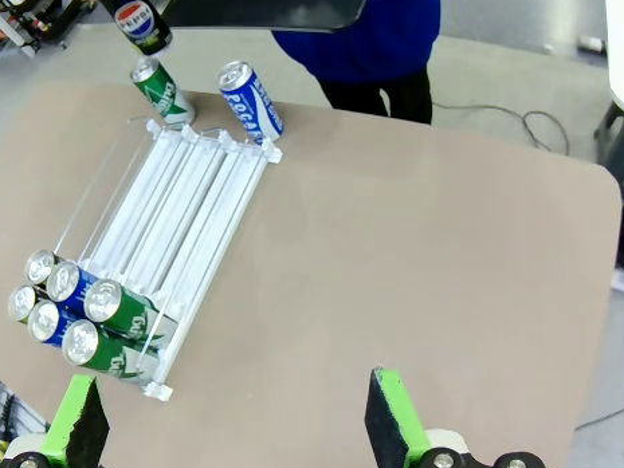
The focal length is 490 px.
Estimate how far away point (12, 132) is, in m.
1.036
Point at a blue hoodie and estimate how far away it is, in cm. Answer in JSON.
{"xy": [387, 46], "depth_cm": 88.0}
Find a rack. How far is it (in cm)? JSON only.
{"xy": [152, 227], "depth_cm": 72.5}
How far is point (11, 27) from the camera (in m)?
2.674
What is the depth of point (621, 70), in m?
0.546
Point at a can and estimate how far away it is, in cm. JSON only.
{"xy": [240, 86], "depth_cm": 61.5}
